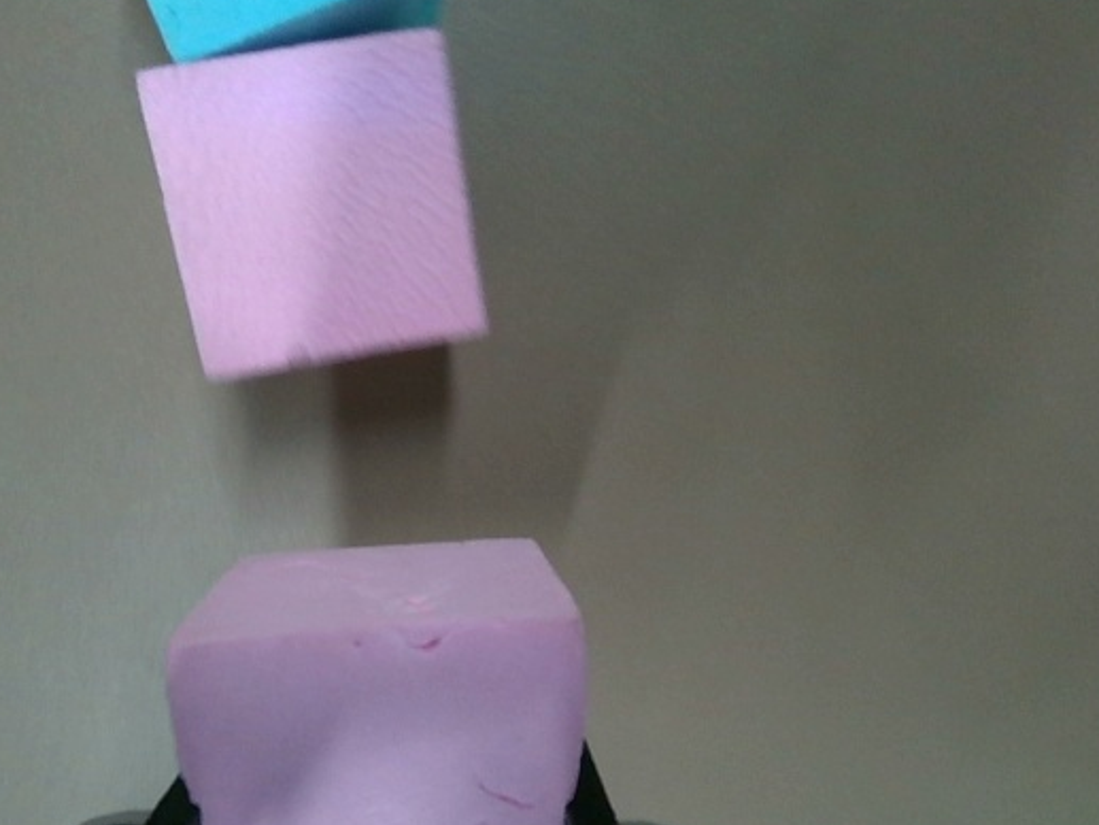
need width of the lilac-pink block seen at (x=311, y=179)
~5.8 cm
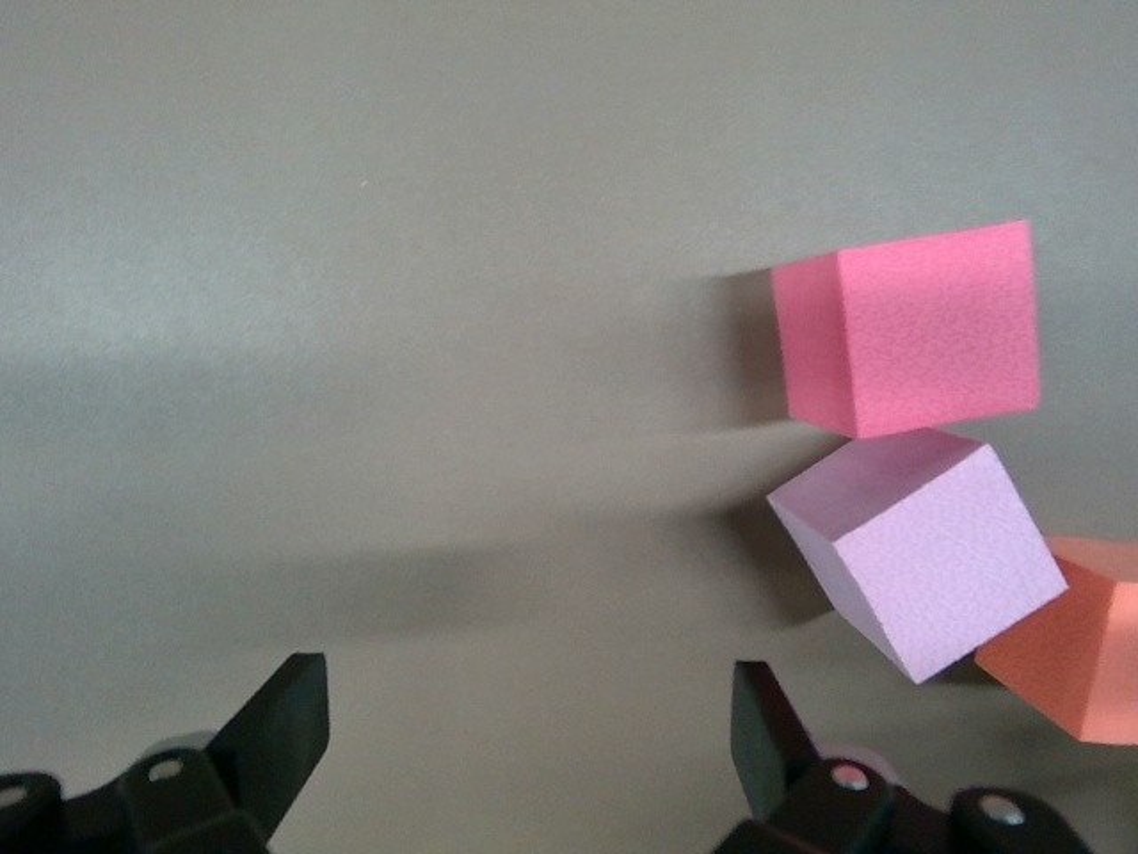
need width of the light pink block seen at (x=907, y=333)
~5.8 cm
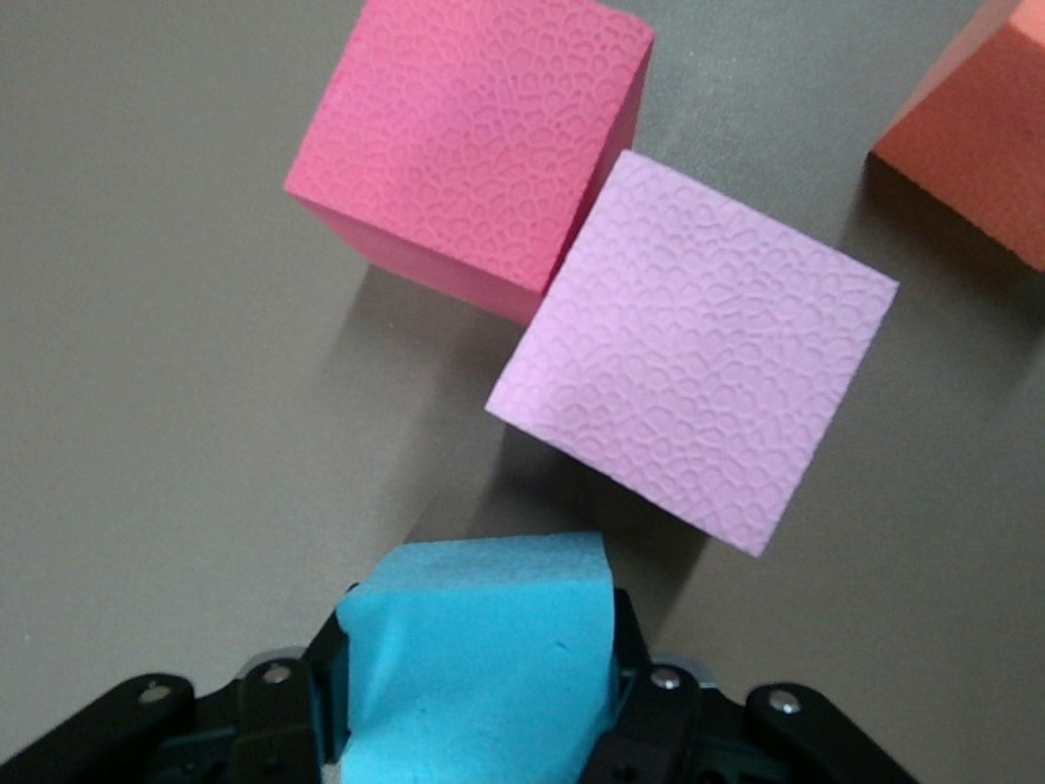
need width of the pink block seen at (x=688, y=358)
~5.9 cm
